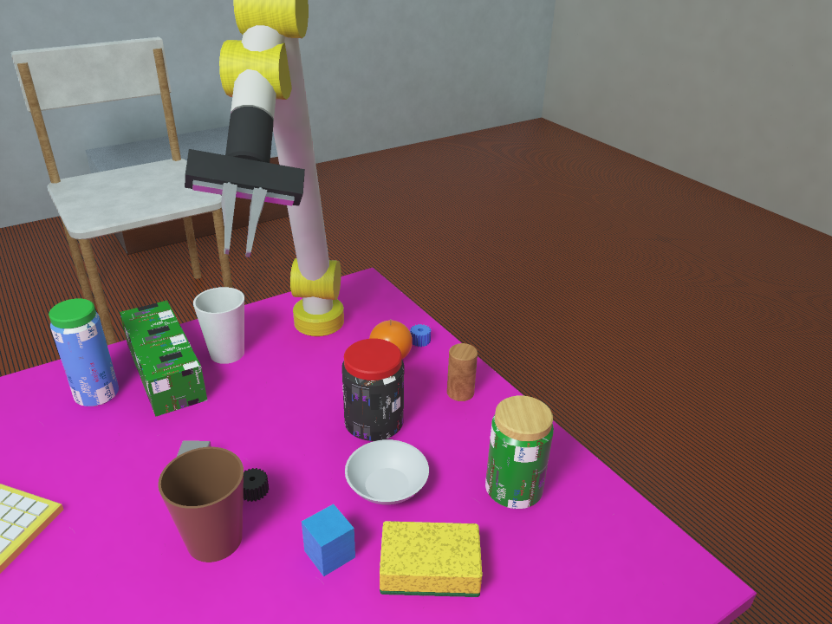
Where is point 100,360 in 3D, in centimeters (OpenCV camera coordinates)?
(-44.6, 6.8, 97.9)

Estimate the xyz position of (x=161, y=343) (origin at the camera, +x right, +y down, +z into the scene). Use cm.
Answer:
(-37.9, 4.7, 103.3)

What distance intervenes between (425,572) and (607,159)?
331.3cm

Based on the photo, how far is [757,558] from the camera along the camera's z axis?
159.4cm

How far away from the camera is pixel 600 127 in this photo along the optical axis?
391.7 cm

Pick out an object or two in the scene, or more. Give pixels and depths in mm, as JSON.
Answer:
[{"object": "jar", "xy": [373, 389], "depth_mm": 906}, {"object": "gear", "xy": [255, 484], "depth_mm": 865}]

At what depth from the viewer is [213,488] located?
82.3 centimetres

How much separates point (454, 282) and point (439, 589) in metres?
1.893

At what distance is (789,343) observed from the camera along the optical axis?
7.589 feet

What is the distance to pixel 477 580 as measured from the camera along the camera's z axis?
746 mm

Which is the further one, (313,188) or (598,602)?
(313,188)

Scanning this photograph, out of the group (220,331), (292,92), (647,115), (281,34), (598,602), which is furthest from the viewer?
(647,115)

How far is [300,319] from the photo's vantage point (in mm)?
1158

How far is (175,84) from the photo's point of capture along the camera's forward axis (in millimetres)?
3015

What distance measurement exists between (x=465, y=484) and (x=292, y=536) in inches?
9.00

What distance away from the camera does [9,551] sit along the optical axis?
0.785 meters

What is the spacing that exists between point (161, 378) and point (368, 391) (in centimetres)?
30.1

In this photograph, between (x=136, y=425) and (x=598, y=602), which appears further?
(x=136, y=425)
